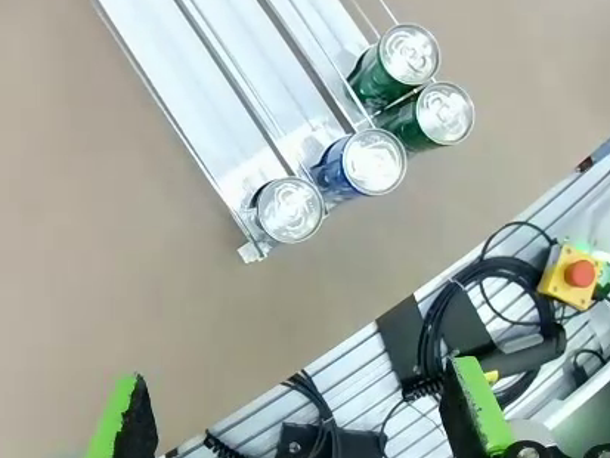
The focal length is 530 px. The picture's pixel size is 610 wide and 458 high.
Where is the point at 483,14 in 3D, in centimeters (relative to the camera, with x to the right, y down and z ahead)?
(21.3, -25.3, 57.3)

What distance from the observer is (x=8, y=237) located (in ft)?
1.622

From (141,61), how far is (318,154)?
0.672ft

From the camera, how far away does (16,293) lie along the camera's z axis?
19.61 inches

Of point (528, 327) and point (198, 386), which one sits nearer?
point (198, 386)

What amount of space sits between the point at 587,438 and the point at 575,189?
0.390m

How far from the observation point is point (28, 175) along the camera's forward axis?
496mm

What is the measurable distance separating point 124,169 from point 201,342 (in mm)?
194

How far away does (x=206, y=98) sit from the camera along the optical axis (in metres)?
0.519

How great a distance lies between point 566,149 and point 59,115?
0.580m

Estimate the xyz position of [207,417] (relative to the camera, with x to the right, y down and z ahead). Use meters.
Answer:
(-0.103, 0.201, 0.538)

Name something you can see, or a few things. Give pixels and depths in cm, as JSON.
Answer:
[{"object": "red stop button", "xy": [576, 274], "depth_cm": 66.1}]

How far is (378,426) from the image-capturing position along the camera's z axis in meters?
0.725

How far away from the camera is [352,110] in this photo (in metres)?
0.545

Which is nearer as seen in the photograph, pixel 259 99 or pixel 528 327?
pixel 259 99

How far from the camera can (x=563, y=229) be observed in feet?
2.520

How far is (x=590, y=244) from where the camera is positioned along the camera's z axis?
760 mm

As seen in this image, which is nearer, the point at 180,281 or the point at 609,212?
the point at 180,281
